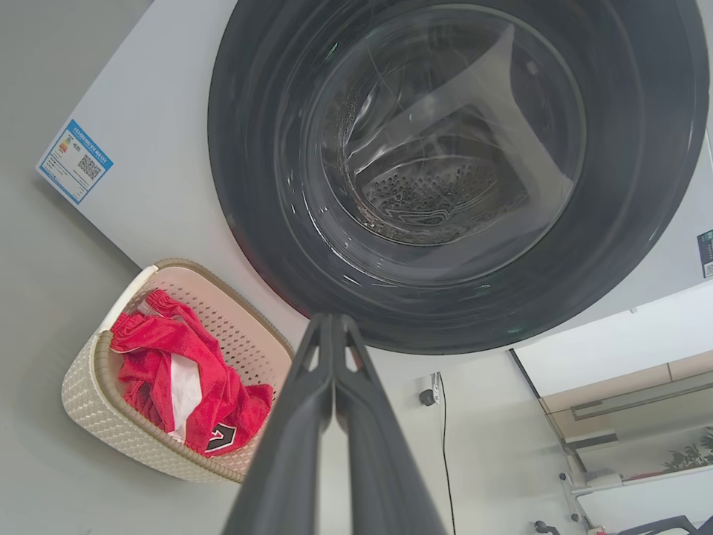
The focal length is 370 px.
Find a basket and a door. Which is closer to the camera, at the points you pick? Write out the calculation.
Basket: pixel (95, 408), depth ≈ 30.5 cm
Door: pixel (267, 222), depth ≈ 39.2 cm
Comparison: 30.5 < 39.2
Answer: basket
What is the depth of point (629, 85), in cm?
28.4
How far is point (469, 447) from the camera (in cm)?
135.3
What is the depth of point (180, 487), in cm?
44.1
